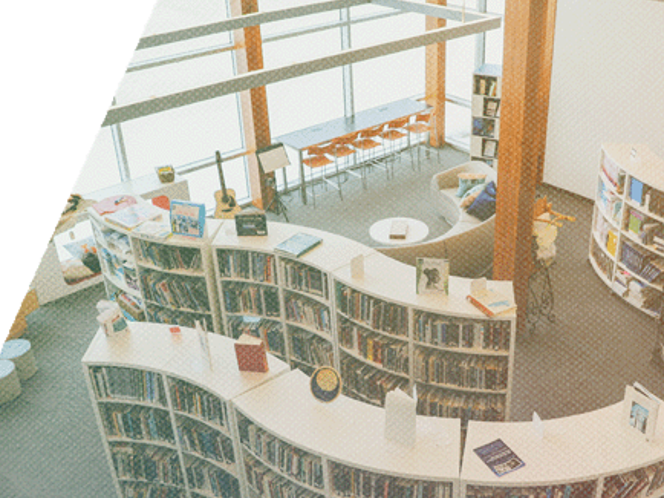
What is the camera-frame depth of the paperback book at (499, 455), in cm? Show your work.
Opposite edges: (473, 449), (524, 465)
Real size across the view ≈ 38.3 cm
Size in pixels = sqrt((524 - 473)^2 + (465 - 449)^2) = 53 px
Focal length ≈ 760 px
Distance from the camera = focal length * real size / size in pixels = 760 * 38.3 / 53 = 549.2 cm
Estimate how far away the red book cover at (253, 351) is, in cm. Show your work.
Opposite edges: (248, 334), (248, 372)
Real size across the view ≈ 31.2 cm
Size in pixels = 372 - 334 = 38 px
Distance from the camera = focal length * real size / size in pixels = 760 * 31.2 / 38 = 624.0 cm
